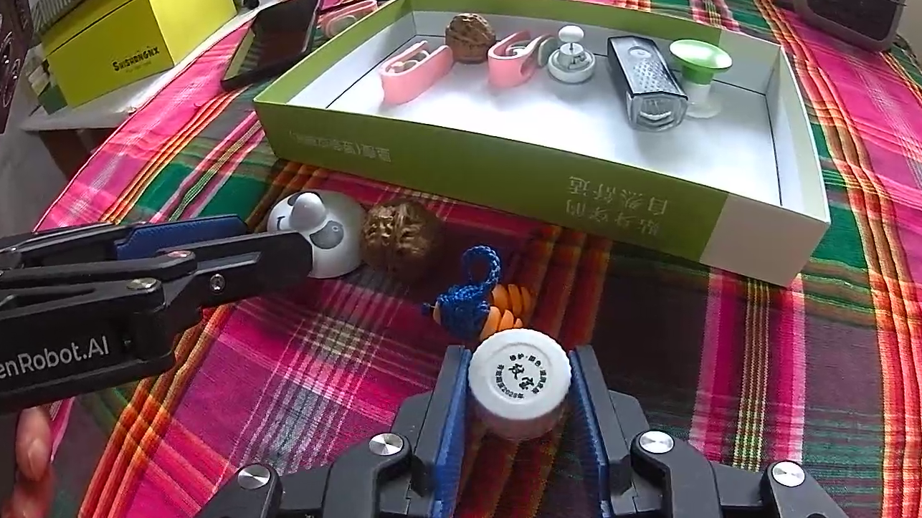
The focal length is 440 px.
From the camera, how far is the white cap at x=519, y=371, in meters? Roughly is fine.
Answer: About 0.11m from the camera.
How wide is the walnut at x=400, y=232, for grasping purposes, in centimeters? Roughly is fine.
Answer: About 3cm, judging by the image.
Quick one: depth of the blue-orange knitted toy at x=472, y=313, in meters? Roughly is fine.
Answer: The depth is 0.12m.
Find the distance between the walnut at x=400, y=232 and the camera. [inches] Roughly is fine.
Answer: It's 5in away.
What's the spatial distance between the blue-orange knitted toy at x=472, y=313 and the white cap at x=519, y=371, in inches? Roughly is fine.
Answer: The distance is about 1in.
